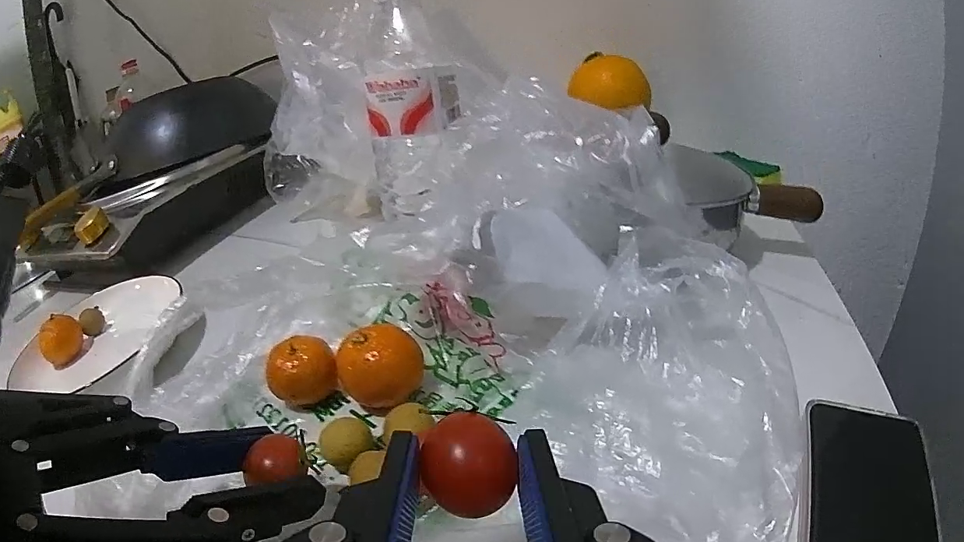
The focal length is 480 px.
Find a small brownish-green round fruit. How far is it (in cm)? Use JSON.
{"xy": [346, 435], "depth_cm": 20.5}
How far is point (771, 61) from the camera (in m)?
0.451
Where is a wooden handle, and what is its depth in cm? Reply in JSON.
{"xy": [795, 203], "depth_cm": 30.4}
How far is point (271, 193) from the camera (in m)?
0.479
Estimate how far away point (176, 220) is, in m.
0.454
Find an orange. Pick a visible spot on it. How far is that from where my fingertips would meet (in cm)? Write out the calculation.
Where the fingertips would meet: pixel (470, 449), depth ≈ 12.9 cm
Orange: pixel (302, 375), depth ≈ 23.8 cm
Ahead = object depth - fingertip depth = 23.8 - 12.9 = 10.9 cm
Right of the fingertips ≈ -8.6 cm
Down from the fingertips ≈ -0.6 cm
Straight-line distance = sqrt(ahead^2 + right^2 + down^2) = sqrt(10.9^2 + (-8.6)^2 + (-0.6)^2) = 13.9 cm
